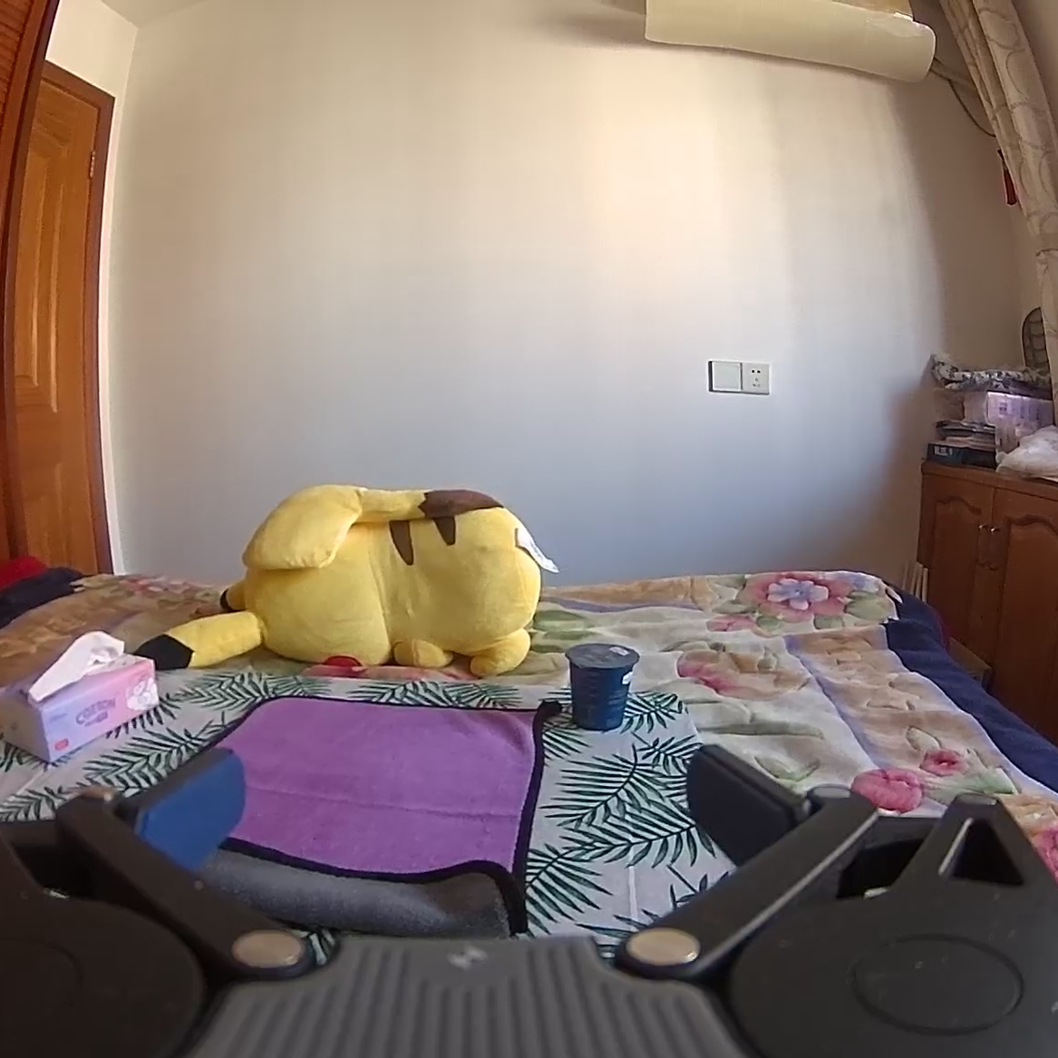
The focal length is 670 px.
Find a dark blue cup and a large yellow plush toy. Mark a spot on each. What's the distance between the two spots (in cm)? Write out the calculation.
Dark blue cup: pixel (599, 664), depth ≈ 57.1 cm
Large yellow plush toy: pixel (418, 578), depth ≈ 78.7 cm
Offset across the image ≈ 19.0 cm
Depth offset = 78.7 - 57.1 = 21.6 cm
Straight-line distance = √(offset across the image² + depth offset²) = √(19.0² + 21.6²) = 28.8 cm
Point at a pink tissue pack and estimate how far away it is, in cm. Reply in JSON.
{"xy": [50, 726], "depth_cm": 48.7}
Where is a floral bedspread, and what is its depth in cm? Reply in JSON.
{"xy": [785, 669], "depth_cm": 73.2}
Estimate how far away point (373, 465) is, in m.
1.781
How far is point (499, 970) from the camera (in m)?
0.053
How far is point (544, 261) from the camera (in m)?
1.582
